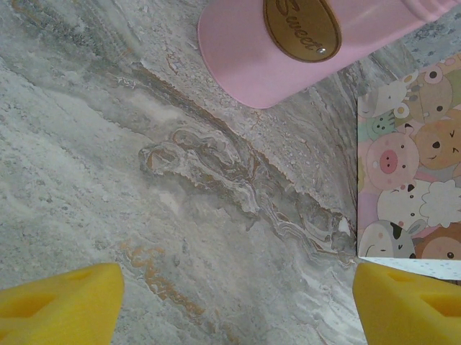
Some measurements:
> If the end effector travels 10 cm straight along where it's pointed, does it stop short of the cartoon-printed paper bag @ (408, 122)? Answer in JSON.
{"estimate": true}
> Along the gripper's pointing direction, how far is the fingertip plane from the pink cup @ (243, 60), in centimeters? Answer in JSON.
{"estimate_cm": 15.2}
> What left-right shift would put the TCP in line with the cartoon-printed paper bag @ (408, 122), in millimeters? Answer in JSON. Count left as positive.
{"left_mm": -190}
